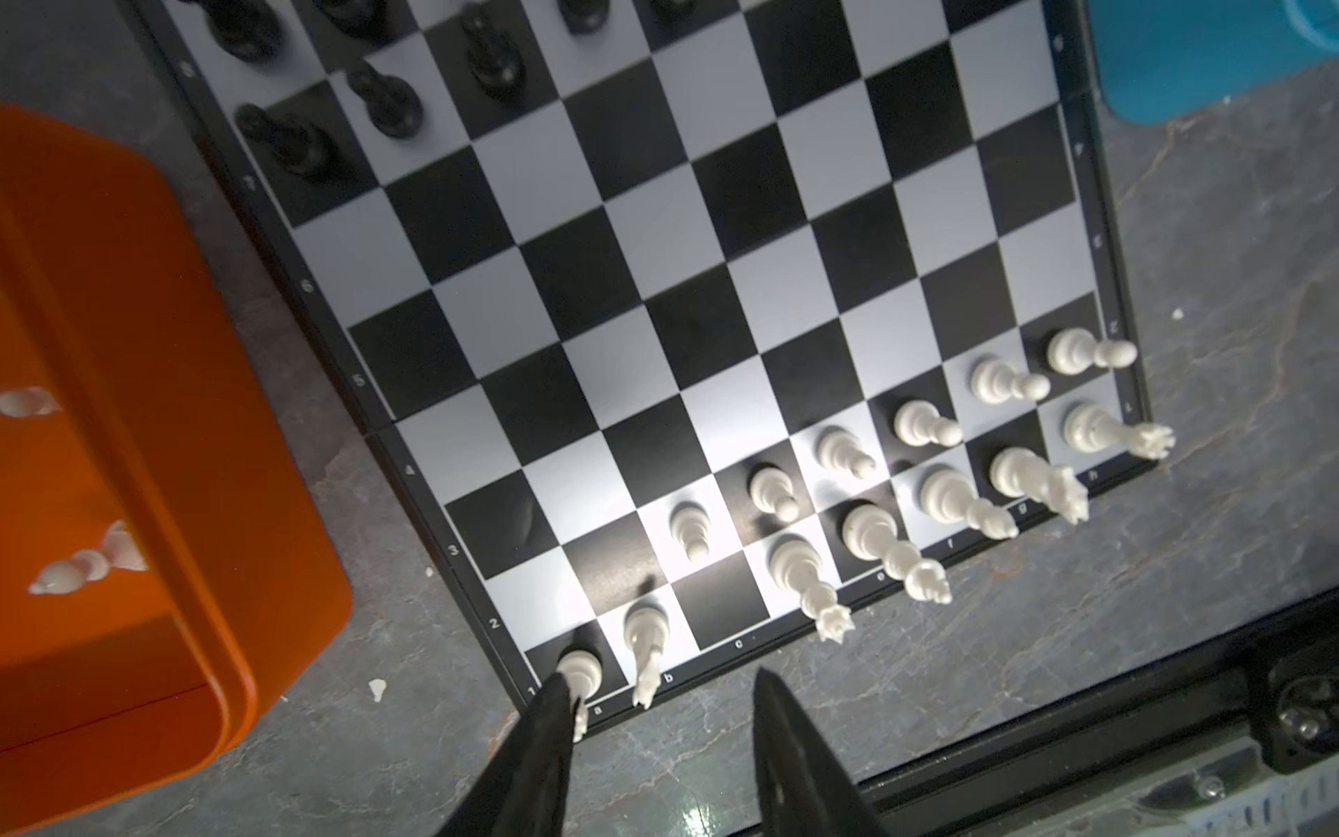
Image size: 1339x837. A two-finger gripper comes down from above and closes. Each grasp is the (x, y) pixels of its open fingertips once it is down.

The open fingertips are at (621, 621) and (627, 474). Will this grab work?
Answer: No

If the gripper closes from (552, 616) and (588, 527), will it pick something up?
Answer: No

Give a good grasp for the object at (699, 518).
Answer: [[691, 484], [695, 568]]

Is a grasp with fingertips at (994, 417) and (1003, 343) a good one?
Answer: Yes

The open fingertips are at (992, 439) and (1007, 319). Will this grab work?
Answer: Yes

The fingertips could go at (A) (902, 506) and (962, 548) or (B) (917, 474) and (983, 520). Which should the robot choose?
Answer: B

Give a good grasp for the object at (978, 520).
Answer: [[922, 534], [980, 460]]

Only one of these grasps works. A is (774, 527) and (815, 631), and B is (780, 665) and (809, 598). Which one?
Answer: A

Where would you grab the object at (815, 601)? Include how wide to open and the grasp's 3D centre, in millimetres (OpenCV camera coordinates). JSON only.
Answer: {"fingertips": [[755, 575], [852, 574]], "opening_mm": 37, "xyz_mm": [52, 52, 175]}

